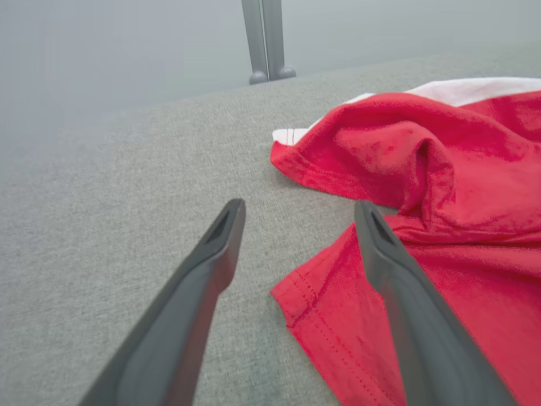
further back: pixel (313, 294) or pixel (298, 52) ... pixel (298, 52)
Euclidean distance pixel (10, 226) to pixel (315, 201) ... 21.9 centimeters
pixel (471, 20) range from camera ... 58.4 centimeters
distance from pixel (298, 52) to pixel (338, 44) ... 9.2 centimeters
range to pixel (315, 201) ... 18.5 centimeters
